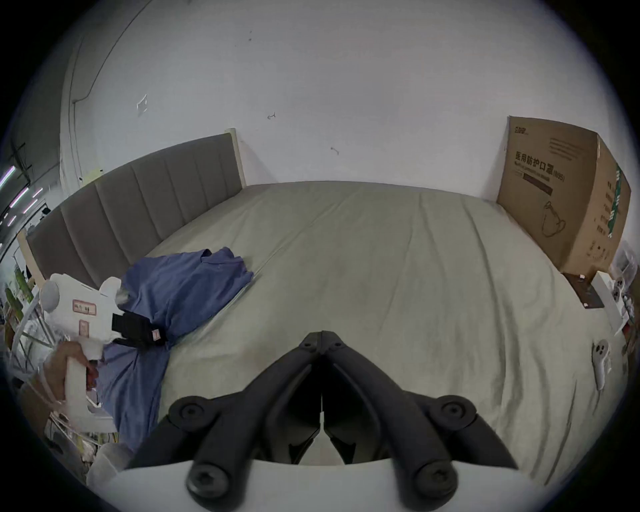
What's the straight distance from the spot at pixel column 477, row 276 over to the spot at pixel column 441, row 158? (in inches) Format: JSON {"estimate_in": 27.3}
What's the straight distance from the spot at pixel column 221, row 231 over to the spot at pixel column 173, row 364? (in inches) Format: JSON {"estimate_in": 17.7}
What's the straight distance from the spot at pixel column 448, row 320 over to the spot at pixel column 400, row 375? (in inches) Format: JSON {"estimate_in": 5.0}
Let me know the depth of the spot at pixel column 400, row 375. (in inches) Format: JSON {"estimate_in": 7.8}
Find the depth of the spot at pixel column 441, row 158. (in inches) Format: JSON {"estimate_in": 27.9}
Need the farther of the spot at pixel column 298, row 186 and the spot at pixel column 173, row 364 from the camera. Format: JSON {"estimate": "spot at pixel column 298, row 186"}
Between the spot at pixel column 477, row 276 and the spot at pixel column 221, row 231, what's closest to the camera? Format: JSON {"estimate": "spot at pixel column 477, row 276"}
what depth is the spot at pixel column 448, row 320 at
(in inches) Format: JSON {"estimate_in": 9.9}
